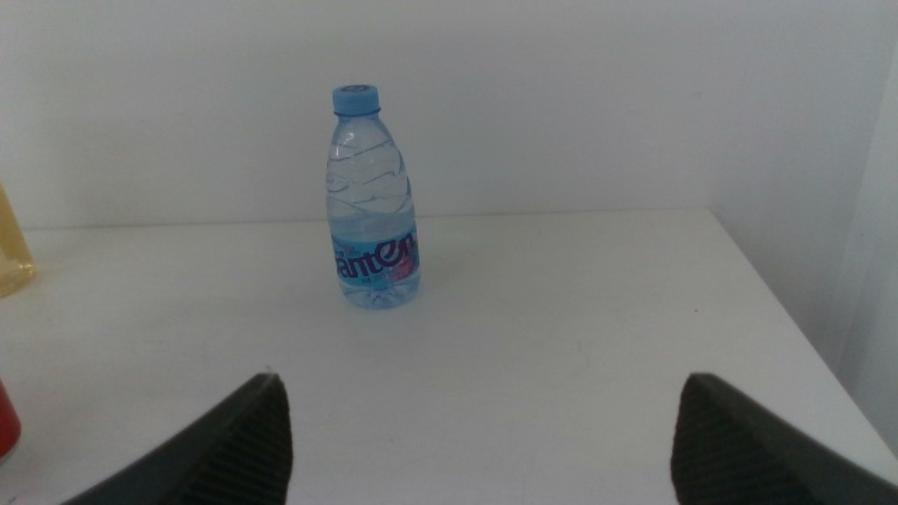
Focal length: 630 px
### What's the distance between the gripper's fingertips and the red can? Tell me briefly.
36.4 centimetres, roughly.

